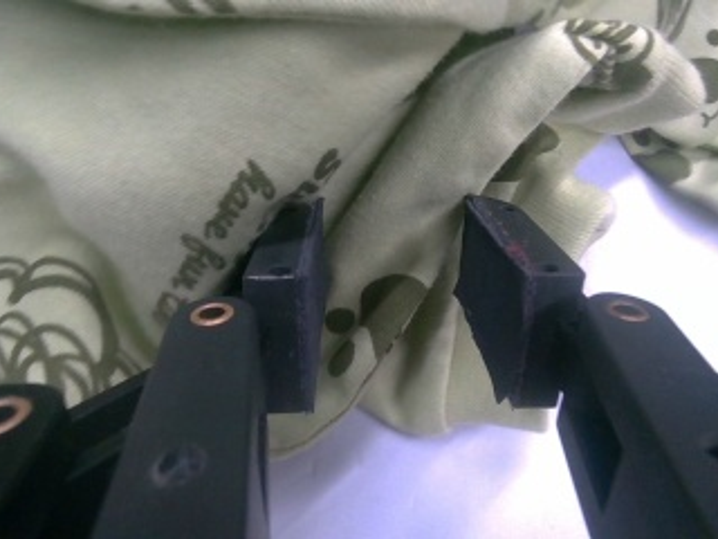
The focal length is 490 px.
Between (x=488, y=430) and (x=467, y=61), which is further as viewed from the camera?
(x=488, y=430)

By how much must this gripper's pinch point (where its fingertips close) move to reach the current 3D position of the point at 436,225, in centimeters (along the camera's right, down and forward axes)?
(1.1, -0.5, 0.3)

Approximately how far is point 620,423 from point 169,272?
3.05 inches

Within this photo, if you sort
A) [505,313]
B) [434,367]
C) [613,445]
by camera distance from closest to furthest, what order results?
[613,445]
[505,313]
[434,367]

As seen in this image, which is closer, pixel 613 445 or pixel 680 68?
pixel 613 445

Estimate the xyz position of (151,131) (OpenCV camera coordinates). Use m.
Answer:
(-0.035, -0.023, 0.082)

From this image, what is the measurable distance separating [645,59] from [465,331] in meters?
0.069

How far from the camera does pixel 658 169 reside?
162 mm

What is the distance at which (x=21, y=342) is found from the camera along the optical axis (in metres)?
0.100

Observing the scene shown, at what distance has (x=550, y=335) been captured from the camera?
0.081 meters

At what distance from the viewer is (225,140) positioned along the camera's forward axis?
0.271 feet

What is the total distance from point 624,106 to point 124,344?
0.119m

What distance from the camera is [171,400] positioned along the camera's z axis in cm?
6.1

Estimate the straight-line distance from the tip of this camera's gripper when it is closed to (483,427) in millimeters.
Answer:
57

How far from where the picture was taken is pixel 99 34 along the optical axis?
0.266 ft

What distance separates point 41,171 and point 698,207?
0.621ft

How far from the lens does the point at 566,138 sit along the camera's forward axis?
130 millimetres

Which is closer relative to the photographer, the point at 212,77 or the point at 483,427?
the point at 212,77

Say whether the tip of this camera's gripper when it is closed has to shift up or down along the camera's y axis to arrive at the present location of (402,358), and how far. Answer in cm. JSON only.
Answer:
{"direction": "down", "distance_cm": 2.7}

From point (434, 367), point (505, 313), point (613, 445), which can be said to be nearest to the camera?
point (613, 445)

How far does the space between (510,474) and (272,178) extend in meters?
0.096

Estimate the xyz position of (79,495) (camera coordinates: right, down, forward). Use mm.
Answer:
(-36, 29, 63)

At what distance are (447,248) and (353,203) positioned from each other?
0.025 meters

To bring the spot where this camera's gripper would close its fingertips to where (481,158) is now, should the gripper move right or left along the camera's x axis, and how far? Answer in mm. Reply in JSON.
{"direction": "right", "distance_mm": 19}

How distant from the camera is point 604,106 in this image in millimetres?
107

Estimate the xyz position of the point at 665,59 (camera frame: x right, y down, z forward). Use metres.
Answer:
(0.061, -0.042, 0.095)

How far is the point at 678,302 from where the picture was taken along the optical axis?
0.487 ft
